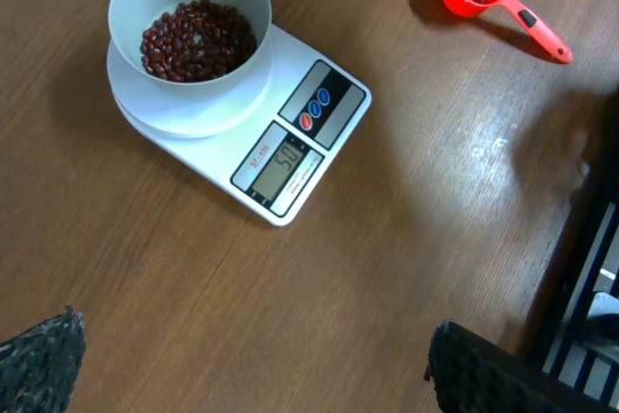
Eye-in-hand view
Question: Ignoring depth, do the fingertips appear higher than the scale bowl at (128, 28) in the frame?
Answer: No.

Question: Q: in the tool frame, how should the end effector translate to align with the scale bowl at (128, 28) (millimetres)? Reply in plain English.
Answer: Pointing the fingers straight at the scale bowl at (128, 28) calls for a shift of 106 millimetres to the left and 71 millimetres up.

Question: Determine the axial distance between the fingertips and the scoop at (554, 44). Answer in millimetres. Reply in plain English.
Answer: The along-axis distance from the fingertips to the scoop at (554, 44) works out to 325 millimetres.

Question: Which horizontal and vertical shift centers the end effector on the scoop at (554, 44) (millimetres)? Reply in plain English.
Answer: Lining the jaws up with the scoop at (554, 44) requires a translation of 285 millimetres to the right and 57 millimetres up.

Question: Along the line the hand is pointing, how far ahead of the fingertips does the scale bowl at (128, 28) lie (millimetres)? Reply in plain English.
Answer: The scale bowl at (128, 28) lies ahead of the gripper tips, along the gripper axis, by 254 millimetres.

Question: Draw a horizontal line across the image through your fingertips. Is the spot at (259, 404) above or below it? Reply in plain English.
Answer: In the image, the spot at (259, 404) is below the fingertips.

